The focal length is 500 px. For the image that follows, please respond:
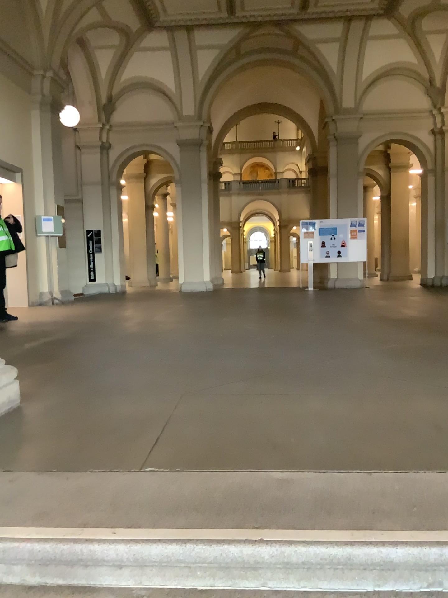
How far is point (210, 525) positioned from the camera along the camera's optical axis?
1.36 meters

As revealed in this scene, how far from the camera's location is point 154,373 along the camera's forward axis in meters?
3.25

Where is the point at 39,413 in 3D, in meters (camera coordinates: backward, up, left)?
(-2.42, -0.59, 0.89)

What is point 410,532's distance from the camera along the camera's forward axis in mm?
1312

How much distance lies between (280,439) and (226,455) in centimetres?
27

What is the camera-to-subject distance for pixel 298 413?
2348 mm

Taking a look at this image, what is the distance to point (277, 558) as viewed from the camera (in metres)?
1.30

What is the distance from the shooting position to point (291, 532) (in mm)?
1322

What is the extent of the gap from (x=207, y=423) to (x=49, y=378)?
1386 mm

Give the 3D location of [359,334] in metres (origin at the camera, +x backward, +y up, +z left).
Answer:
(-4.56, -0.38, -1.25)

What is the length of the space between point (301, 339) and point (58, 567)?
3.27 metres

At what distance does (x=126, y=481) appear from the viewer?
163 cm

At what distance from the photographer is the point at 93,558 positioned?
1.34 metres

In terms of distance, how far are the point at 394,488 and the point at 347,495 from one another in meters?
0.16

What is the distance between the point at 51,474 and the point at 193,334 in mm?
3135

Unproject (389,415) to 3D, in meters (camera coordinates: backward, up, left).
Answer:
(-2.26, -0.56, -0.76)

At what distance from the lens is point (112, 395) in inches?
108
